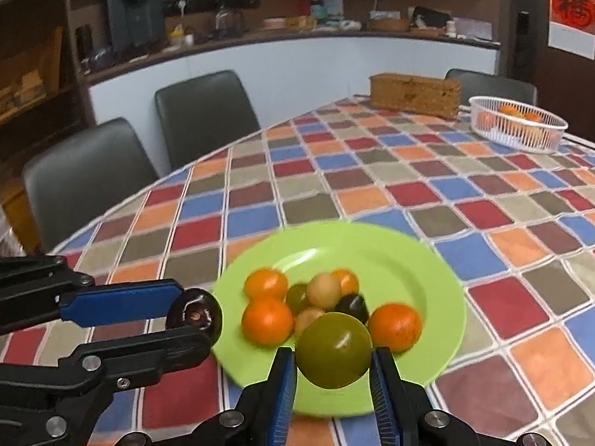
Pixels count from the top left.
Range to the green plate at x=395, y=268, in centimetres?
31.8 centimetres.
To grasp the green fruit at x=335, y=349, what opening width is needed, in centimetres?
2.9 centimetres.
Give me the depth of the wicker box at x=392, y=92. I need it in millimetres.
829 millimetres.
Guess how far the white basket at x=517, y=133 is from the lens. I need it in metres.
0.623 metres.
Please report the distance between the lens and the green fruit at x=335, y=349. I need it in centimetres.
11.4 centimetres.
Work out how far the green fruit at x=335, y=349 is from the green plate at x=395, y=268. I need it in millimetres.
213 millimetres.
